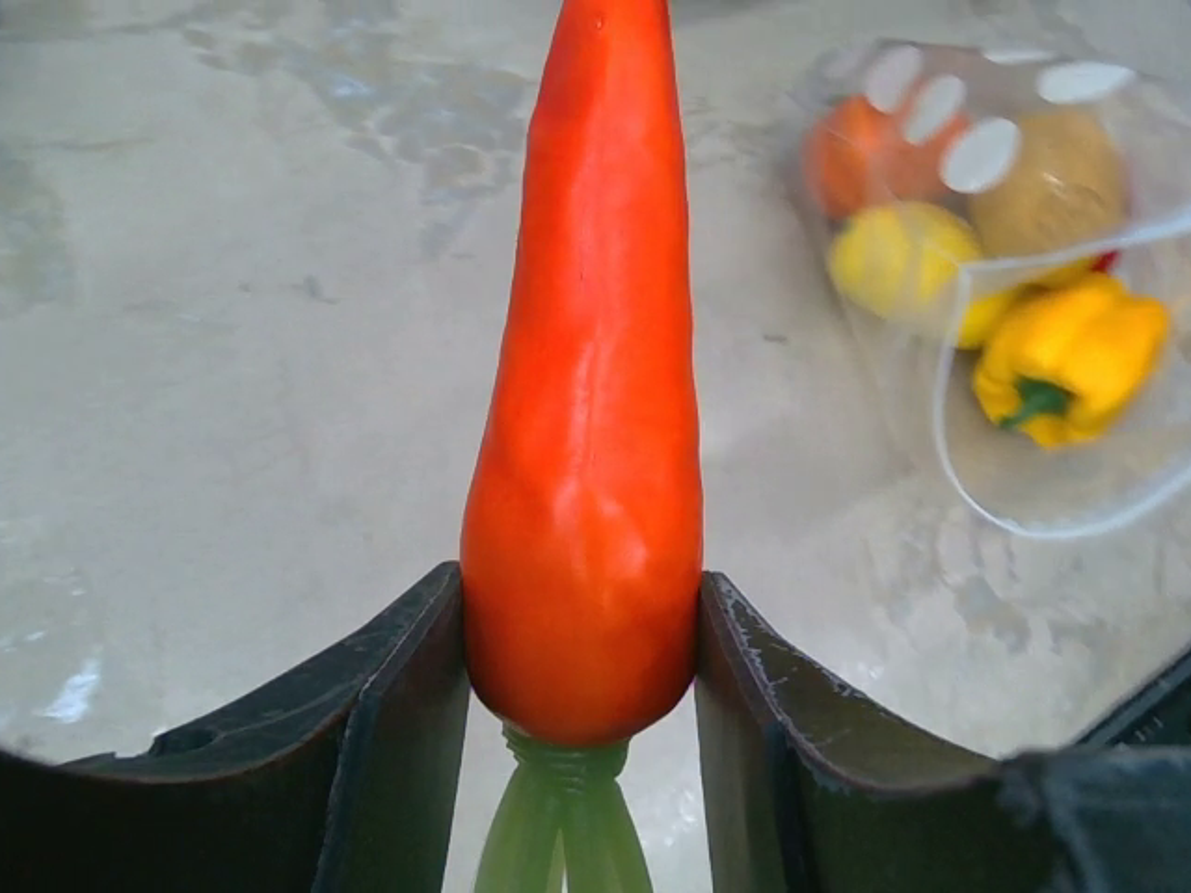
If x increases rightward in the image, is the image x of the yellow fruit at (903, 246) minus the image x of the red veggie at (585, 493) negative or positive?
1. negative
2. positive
2
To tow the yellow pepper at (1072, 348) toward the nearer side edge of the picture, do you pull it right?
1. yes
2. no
1
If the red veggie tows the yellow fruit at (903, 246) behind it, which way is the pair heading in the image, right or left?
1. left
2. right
1
